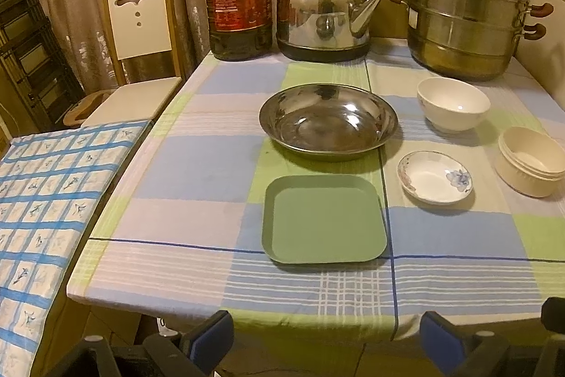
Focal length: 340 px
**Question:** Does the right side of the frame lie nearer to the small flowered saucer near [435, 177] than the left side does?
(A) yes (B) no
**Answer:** A

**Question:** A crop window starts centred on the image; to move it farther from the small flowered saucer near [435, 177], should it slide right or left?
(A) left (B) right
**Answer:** A

